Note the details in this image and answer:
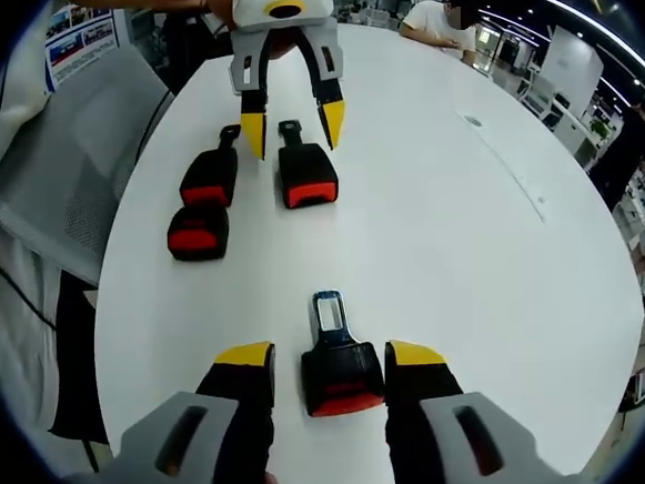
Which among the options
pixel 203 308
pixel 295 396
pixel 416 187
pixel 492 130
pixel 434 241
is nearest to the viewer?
pixel 295 396

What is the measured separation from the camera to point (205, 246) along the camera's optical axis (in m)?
0.17

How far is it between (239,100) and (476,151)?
0.44 m

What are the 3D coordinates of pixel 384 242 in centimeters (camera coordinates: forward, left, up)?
(21.0, -5.7, 0.0)

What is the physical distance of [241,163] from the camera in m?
0.26

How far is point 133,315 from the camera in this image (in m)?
0.15

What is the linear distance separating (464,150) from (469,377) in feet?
1.13

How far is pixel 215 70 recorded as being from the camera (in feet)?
1.58

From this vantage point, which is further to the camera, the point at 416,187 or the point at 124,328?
the point at 416,187

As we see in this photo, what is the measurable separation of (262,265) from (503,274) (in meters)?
0.25

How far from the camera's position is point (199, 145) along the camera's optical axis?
10.89 inches

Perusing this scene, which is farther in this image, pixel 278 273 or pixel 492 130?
pixel 492 130

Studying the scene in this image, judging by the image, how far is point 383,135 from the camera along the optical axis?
0.31m

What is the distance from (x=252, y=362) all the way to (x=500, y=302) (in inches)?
9.09

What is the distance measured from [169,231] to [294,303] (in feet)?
0.39

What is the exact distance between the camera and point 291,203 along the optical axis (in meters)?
0.21

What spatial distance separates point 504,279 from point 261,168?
0.30 meters

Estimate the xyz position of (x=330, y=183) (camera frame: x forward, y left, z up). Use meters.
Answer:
(0.206, -0.007, 0.052)

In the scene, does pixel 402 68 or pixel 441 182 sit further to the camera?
pixel 402 68

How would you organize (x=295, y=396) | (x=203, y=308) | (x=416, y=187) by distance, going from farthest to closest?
(x=416, y=187) > (x=203, y=308) > (x=295, y=396)

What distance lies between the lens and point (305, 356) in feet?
0.45

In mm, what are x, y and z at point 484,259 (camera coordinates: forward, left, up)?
(209, -174, -18)

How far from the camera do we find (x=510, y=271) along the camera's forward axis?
0.20 metres
